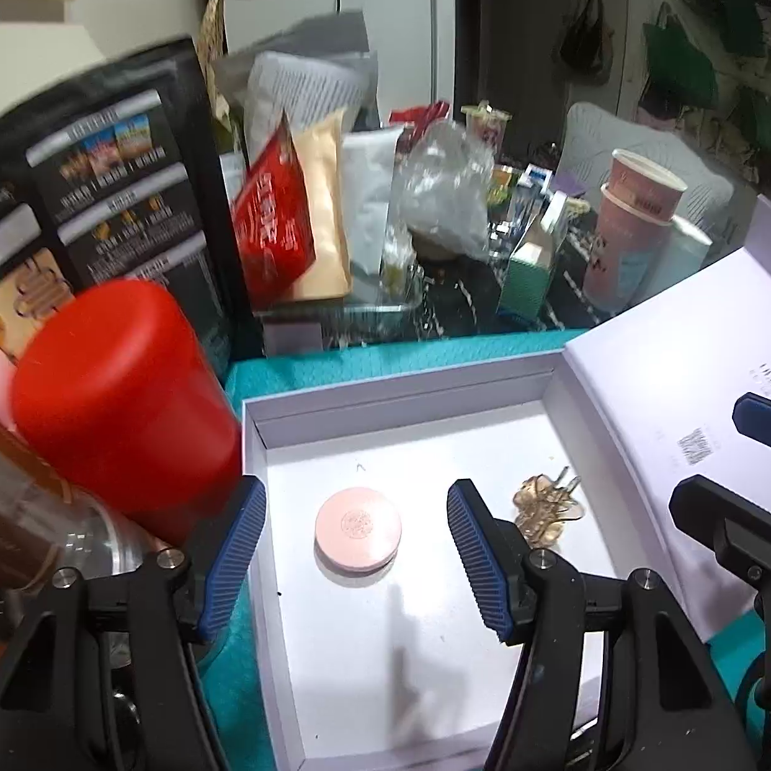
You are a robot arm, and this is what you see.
range to the pink round compact at 359,528:
21 cm
the pink round compact at 359,528 real width:
5 cm
the pink round compact at 359,528–the white box at 379,671 distance:
9 cm
